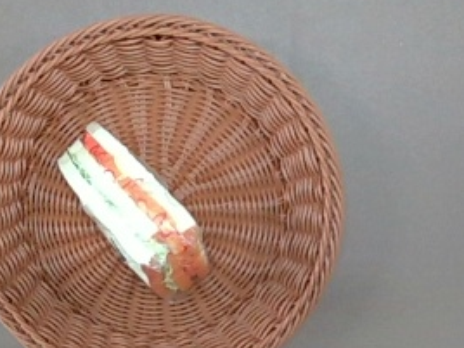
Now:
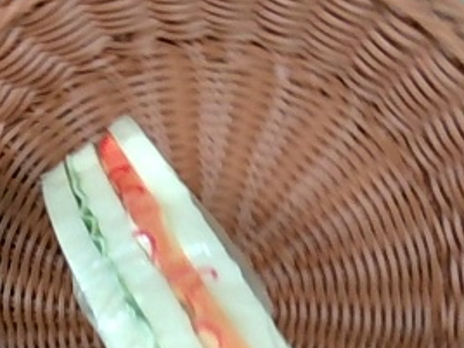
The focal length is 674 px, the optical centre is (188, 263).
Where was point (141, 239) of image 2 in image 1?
[107, 173]
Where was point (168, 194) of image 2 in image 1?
[117, 151]
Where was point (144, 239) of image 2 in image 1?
[109, 173]
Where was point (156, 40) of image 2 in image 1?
[101, 81]
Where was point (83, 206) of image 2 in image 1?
[79, 167]
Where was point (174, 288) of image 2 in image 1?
[125, 190]
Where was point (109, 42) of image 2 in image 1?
[78, 87]
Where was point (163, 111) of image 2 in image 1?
[112, 115]
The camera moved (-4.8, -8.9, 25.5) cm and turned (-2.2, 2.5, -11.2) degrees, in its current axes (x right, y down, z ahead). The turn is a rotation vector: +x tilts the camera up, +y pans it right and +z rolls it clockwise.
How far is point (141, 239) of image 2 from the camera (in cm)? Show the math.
Match in image 1: (107, 173)
Lens distortion: small
Without the rotation = (107, 173) rotated by (2.2, -2.5, 11.2) degrees = (98, 129)
Shift in y = 129 − 239 = -110 px
Pixels from centre = 129 − 263 = -134 px
Depth = (focal length × move down − pixels from centre × move ahead) ÷ shift = (674 × (-8.9) − (-134) × 25.5) ÷ (-110) = (-5998.6 − (-3417)) ÷ (-110) = -2581.6 ÷ (-110) = 23.5 cm
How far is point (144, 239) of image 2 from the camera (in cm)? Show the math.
Match in image 1: (109, 173)
Lens distortion: small
Without the rotation = (109, 173) rotated by (2.2, -2.5, 11.2) degrees = (100, 129)
Shift in y = 129 − 239 = -110 px
Pixels from centre = 129 − 263 = -134 px
Depth = (focal length × move down − pixels from centre × move ahead) ÷ shift = (674 × (-8.9) − (-134) × 25.5) ÷ (-110) = (-5998.6 − (-3417)) ÷ (-110) = -2581.6 ÷ (-110) = 23.5 cm
